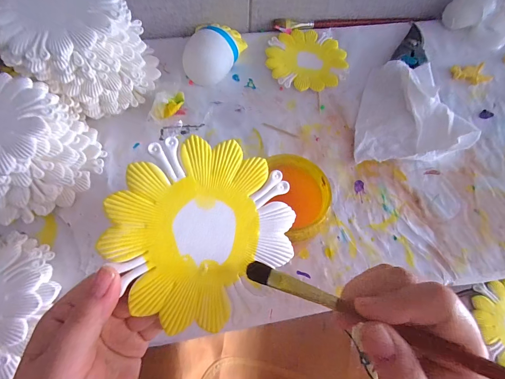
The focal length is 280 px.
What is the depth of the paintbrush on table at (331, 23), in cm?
46.4
